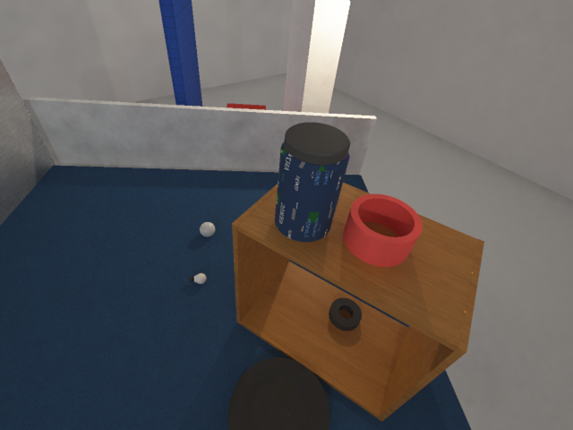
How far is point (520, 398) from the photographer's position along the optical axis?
1.267m

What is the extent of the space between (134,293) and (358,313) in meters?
0.498

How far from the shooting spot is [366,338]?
628 millimetres

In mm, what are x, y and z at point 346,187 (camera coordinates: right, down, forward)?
(105, -48, 523)

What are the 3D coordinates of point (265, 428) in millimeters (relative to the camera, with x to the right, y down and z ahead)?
(-35, 360, 501)

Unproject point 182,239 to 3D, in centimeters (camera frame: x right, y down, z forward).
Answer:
(-27.7, 6.5, 78.9)

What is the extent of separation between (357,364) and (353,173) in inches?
28.23

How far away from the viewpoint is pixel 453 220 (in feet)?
6.821

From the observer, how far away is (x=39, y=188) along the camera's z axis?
88.2cm

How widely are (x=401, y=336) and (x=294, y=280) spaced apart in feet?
0.860

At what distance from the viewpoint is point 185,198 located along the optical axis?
909 mm

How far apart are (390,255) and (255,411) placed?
1.215ft

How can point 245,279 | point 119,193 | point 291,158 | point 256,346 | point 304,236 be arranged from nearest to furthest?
point 291,158, point 304,236, point 245,279, point 256,346, point 119,193

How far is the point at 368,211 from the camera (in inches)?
17.59

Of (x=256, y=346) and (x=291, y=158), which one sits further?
(x=256, y=346)

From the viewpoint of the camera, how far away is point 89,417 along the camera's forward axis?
1.621ft

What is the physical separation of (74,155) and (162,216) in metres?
0.436

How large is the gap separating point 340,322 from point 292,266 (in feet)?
0.599

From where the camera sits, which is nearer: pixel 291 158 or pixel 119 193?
pixel 291 158

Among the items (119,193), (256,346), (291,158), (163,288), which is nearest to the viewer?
(291,158)

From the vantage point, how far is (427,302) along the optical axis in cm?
36.6

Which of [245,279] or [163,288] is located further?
[163,288]

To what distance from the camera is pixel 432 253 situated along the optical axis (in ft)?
1.397
